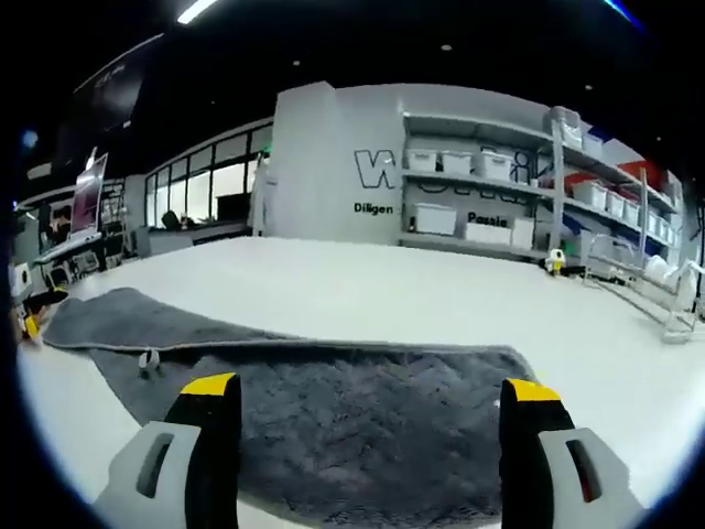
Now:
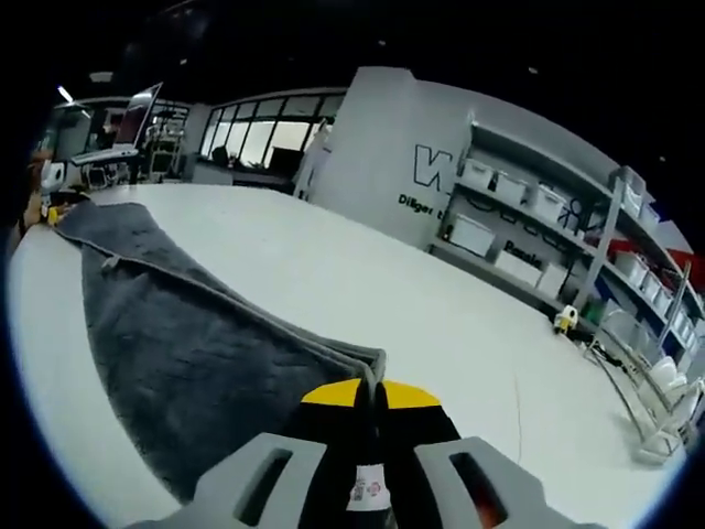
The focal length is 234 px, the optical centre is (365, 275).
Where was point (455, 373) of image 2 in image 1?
[511, 329]
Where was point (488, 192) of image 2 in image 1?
[437, 174]
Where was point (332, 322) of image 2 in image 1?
[402, 330]
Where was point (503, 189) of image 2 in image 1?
[450, 166]
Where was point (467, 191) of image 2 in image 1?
[417, 179]
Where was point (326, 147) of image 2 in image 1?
[270, 180]
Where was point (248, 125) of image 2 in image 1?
[185, 183]
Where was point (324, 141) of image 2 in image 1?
[266, 176]
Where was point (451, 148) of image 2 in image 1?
[388, 144]
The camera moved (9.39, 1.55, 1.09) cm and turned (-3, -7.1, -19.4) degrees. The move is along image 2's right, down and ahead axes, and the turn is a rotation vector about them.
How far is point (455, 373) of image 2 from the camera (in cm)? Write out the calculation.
Match in image 1: (511, 329)
Lens distortion: too large to triangulate
Depth by eye ≈ 24.0 cm
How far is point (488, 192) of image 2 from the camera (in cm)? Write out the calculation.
Match in image 1: (437, 174)
Lens distortion: too large to triangulate
Depth by eye ≈ 163.6 cm
